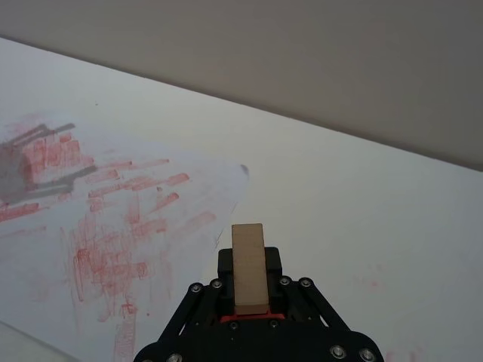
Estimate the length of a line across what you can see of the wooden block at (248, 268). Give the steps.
Real span: about 1.7 cm
Opposite edges: (232, 269), (265, 268)
Apparent span = sqrt((265 - 232)^2 + (269 - 268)^2) = 33 px
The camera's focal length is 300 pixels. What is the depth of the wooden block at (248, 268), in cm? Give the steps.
Depth = focal length * real span / apparent span = 300 * 1.7 / 33 = 15.5 cm
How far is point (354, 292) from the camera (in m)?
0.221
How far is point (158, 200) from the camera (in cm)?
26.3
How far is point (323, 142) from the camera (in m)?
0.310
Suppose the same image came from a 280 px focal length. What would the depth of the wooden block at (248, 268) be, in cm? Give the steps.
Depth = focal length * real span / apparent span = 280 * 1.7 / 33 = 14.4 cm
